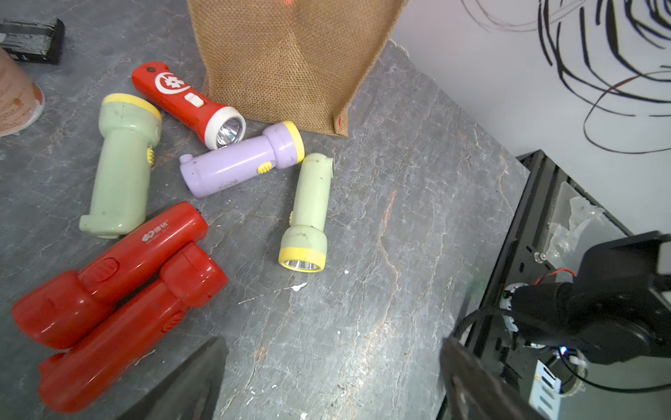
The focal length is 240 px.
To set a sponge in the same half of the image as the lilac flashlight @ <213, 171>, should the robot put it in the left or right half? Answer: left
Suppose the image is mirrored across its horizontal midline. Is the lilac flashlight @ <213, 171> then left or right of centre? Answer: left
